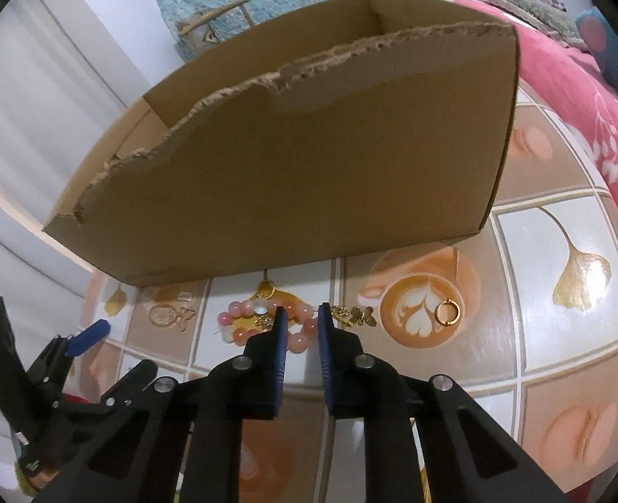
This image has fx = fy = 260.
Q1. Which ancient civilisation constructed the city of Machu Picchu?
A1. The Inca civilisation

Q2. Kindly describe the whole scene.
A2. A brown cardboard box with ragged upper edges stands on a surface printed with a tile pattern that includes a coffee cup and golden leaves. A pink beaded bracelet and a small gold-coloured ring lie in front of the box, near the black jaws of a gripper. Pale draped fabric is visible on the left, and pink patterned fabric is visible at the upper right.

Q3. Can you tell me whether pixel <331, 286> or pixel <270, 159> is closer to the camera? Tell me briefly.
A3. I'd say pixel <270, 159>.

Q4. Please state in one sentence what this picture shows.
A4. The picture shows a black gripper positioned over a tile-patterned surface with several pieces of jewellery and an open cardboard container on it.

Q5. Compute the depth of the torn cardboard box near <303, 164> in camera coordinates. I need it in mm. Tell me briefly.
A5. The depth is 92 mm.

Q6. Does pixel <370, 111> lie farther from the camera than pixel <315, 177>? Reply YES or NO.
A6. NO

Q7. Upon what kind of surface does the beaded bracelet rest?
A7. On a tile-patterned surface

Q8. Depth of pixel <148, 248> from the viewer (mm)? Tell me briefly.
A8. I'd say 143 mm.

